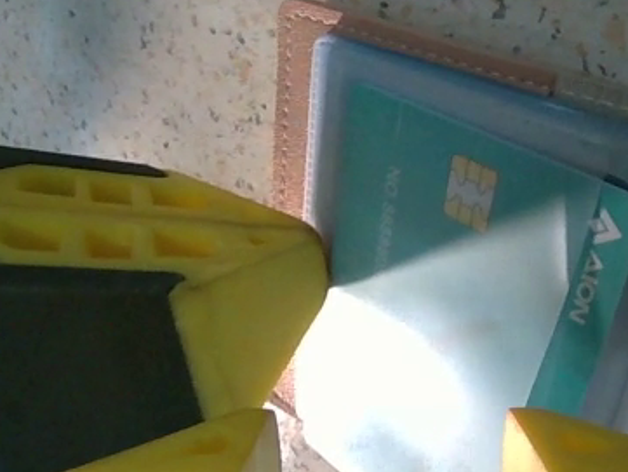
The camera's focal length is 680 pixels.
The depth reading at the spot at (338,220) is 133 millimeters.
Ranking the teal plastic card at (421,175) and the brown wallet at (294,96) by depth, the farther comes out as the brown wallet.
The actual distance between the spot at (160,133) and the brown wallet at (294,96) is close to 58 millimeters.
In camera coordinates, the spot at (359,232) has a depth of 129 millimeters.
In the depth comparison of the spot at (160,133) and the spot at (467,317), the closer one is the spot at (467,317).
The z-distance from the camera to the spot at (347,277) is 136 millimeters.
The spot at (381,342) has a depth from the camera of 134 millimeters.
